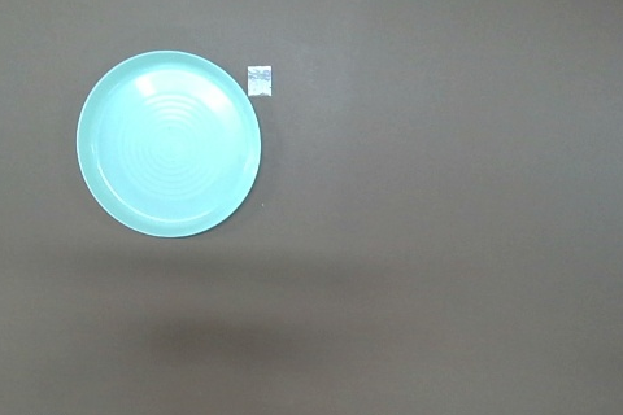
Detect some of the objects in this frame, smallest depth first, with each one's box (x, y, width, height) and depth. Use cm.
small silver sticker: [248, 66, 23, 30]; 50.7 cm
light blue plate: [77, 51, 184, 186]; 51.5 cm

